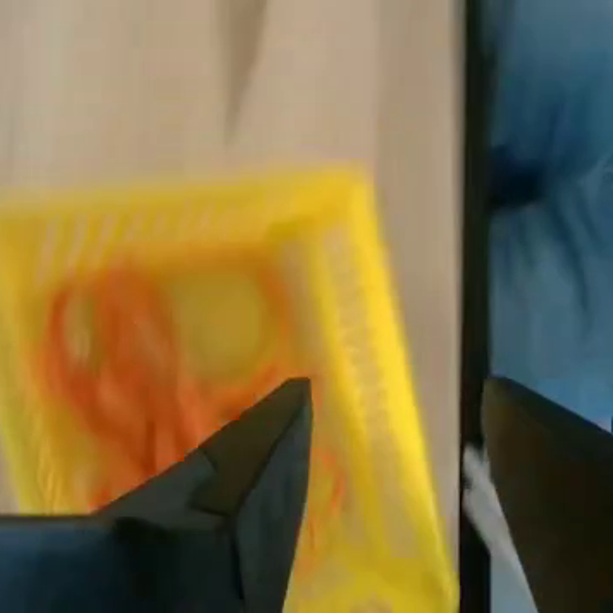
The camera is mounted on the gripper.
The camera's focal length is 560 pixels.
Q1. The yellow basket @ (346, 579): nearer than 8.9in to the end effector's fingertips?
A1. Yes.

